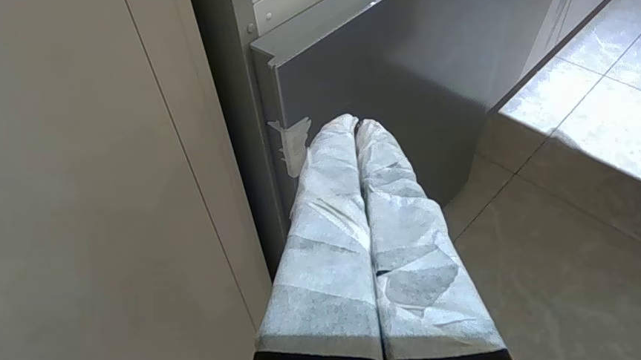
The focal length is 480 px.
[request] depth check: the spot at pixel (498, 271) beyond the spot at pixel (168, 349)? Format: JSON
[reply] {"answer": true}
[request] Can you tell how far the spot at pixel (91, 356) is from the camera in metres? Format: JSON
[reply] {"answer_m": 0.738}
[request] Depth of the spot at pixel (68, 223) from the viewer in metres? Format: JSON
[reply] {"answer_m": 0.578}
